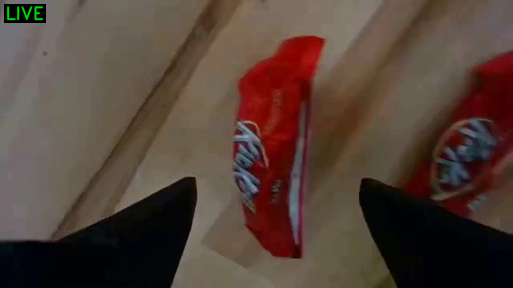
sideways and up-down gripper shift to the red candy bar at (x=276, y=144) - Left by 0.4 centimetres, up by 2.5 centimetres
